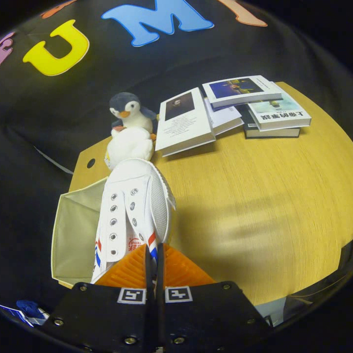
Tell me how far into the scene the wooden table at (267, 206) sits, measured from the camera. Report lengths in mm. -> 249 millimeters
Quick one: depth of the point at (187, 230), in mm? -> 283 millimeters
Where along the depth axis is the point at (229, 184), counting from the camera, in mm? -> 297 millimeters
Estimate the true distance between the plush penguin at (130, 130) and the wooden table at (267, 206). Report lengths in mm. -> 374 millimeters
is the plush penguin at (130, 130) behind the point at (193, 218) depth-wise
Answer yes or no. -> yes
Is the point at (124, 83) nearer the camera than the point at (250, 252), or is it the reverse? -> the point at (250, 252)
